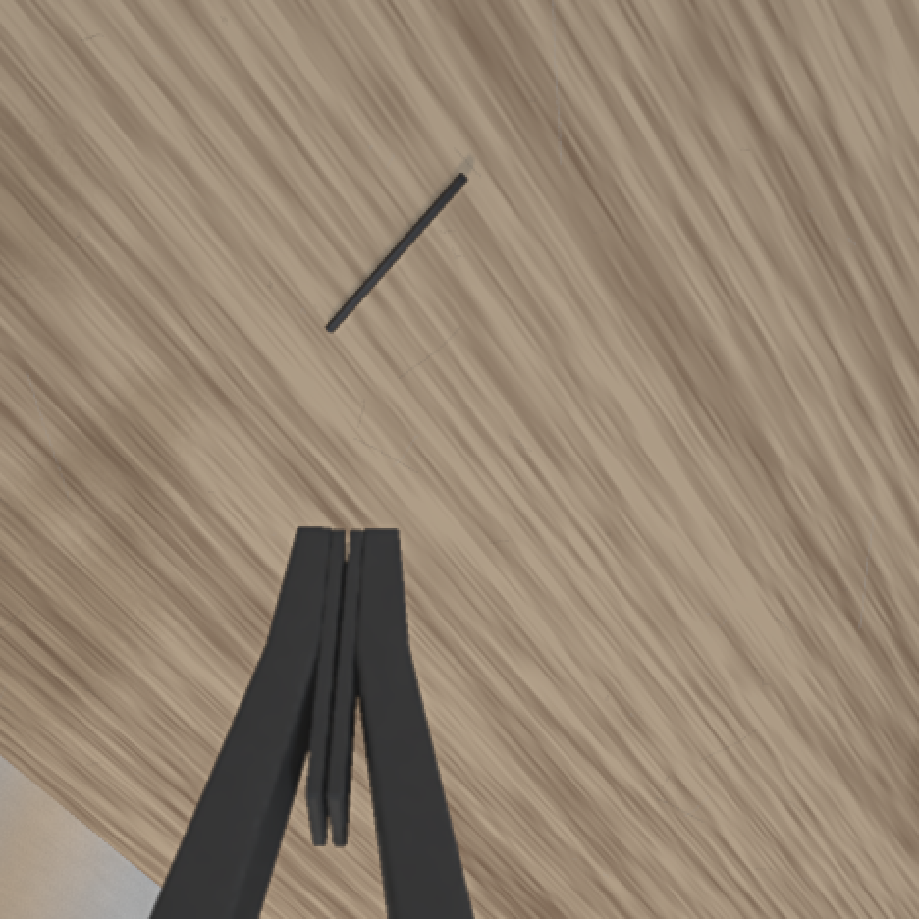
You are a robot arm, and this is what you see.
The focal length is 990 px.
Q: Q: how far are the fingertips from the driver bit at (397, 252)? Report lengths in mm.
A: Distance from the claw tips to the driver bit at (397, 252) is estimated at 146 millimeters.
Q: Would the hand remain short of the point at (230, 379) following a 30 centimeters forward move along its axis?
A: no
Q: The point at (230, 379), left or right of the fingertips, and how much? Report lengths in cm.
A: Seen from the wrist camera, the point at (230, 379) is offset from the fingertips by 4.9 centimeters to the left.
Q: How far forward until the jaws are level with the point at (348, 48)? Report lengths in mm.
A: Only counting the approach direction, the point at (348, 48) is forward of the fingertip plane by 158 millimeters.
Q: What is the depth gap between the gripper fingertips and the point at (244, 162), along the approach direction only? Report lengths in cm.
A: The remaining forward travel before the fingers are even with the point at (244, 162) is 15.1 centimeters.
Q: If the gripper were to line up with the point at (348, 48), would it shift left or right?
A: The point at (348, 48) lies to the gripper's left.
